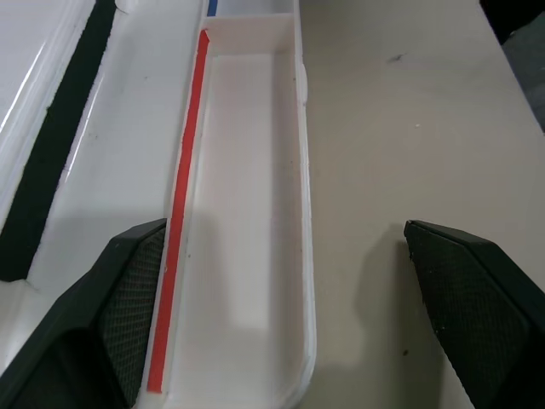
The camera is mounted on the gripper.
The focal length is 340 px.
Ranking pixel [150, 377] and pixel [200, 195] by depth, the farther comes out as pixel [200, 195].
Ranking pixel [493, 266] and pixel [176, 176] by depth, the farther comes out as pixel [176, 176].
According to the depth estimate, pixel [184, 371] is 86mm from the camera.
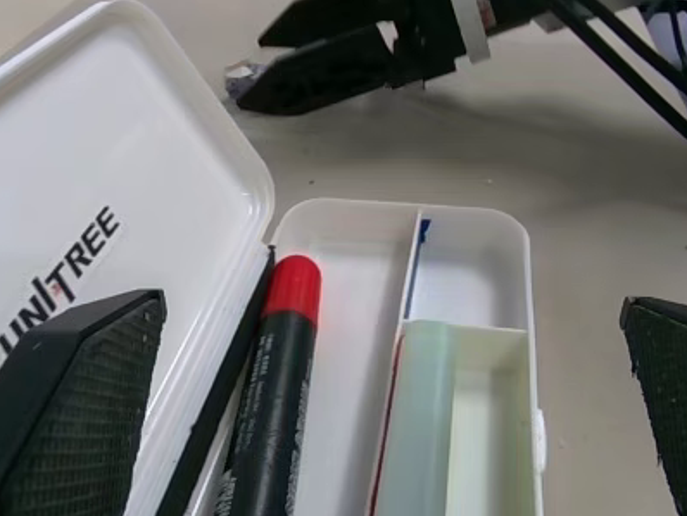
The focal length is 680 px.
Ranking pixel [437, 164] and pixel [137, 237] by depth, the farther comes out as pixel [437, 164].
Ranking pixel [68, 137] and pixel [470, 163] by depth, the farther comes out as pixel [470, 163].
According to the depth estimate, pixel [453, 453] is 182mm from the camera.
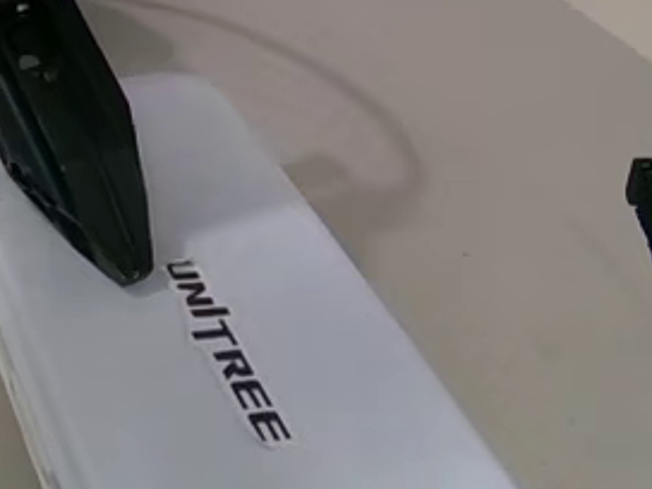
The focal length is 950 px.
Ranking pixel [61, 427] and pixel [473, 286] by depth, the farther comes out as pixel [473, 286].
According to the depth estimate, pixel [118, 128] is 225mm from the camera.
